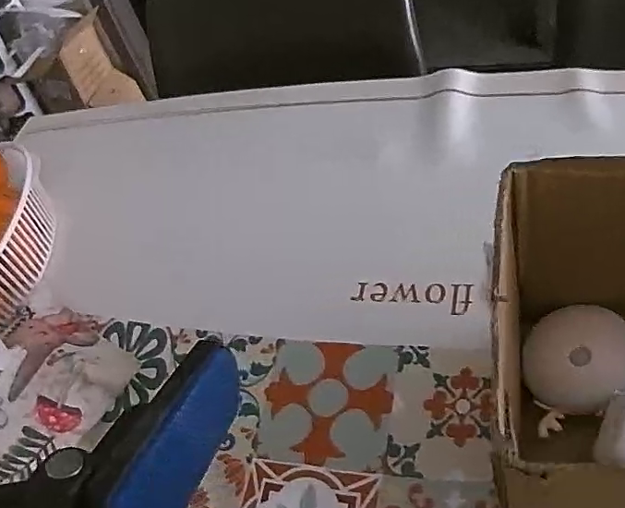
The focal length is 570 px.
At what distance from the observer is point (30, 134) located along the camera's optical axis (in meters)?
0.761

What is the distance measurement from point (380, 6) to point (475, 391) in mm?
416

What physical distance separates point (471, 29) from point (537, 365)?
171.7cm

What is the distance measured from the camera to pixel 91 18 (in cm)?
162.2

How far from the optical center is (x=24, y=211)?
52.9cm

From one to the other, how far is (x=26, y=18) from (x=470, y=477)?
6.049 feet

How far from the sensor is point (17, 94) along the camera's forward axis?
1.729m

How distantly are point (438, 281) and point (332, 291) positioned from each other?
0.081 meters

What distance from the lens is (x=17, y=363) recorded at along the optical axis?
40.4 centimetres

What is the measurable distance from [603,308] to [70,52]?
1.730 metres

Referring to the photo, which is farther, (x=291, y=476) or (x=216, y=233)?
(x=216, y=233)

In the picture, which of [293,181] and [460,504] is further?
[293,181]

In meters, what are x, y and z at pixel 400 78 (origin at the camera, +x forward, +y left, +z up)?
(0.561, -0.087, 0.180)

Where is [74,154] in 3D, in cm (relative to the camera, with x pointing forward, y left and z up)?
(68.3, 31.4, 11.6)

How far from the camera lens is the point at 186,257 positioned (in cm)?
50.9

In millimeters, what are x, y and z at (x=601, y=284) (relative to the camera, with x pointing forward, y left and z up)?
(304, -169, -21)

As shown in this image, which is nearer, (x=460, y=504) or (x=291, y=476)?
(x=460, y=504)

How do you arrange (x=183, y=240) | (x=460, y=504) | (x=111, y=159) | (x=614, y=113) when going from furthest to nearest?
(x=111, y=159), (x=183, y=240), (x=614, y=113), (x=460, y=504)

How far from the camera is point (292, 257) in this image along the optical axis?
0.470 metres

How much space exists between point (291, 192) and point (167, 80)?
0.333 metres

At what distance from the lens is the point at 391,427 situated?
14.07 inches

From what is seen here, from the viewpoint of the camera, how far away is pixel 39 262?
552 millimetres

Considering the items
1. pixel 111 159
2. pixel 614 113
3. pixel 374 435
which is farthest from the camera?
pixel 111 159
